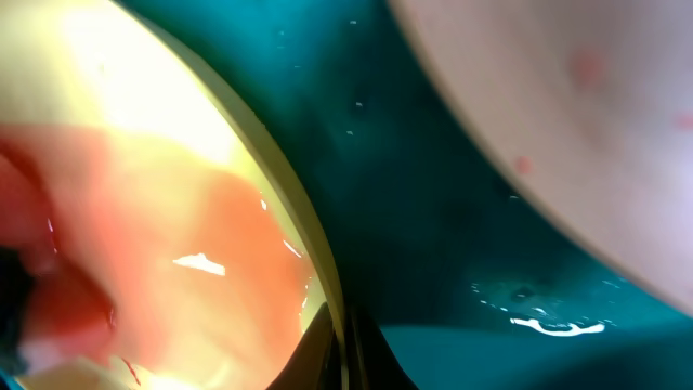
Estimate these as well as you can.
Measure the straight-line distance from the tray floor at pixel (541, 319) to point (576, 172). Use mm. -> They're about 37 mm apart.
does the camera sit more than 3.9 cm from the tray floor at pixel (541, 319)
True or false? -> True.
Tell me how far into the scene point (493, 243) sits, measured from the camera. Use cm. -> I'd say 7.7 cm.
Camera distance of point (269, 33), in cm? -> That's 7.7 cm.
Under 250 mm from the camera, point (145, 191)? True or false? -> True.
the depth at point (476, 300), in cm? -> It's roughly 8.4 cm from the lens.
